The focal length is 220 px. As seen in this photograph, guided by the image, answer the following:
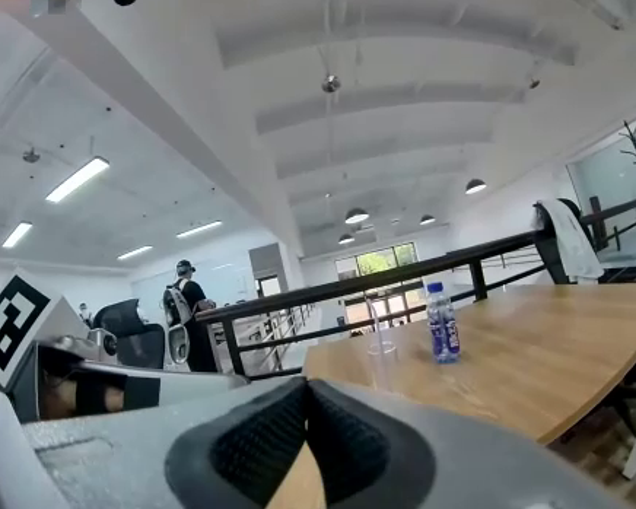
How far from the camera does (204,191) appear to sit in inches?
182.23

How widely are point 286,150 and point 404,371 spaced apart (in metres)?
4.415

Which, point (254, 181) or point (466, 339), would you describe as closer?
point (466, 339)

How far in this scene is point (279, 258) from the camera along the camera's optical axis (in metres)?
5.702

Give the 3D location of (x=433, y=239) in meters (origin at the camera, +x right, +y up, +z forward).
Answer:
(3.962, 0.533, 7.179)

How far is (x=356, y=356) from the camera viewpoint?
0.728m

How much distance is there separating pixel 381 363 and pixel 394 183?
21.785ft

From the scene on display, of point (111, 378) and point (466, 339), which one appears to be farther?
point (466, 339)

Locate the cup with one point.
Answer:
[382,342]

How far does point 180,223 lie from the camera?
5513mm

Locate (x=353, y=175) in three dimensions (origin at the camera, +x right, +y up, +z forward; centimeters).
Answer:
(92.3, 201.8, 553.2)

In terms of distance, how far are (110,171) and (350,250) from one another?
6.764 meters

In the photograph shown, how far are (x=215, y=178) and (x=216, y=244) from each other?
163.16 inches

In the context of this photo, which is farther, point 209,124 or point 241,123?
point 241,123

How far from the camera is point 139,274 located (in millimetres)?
5153

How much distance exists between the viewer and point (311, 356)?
83.3cm

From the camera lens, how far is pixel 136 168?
3.096 metres

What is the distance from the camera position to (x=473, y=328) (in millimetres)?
672
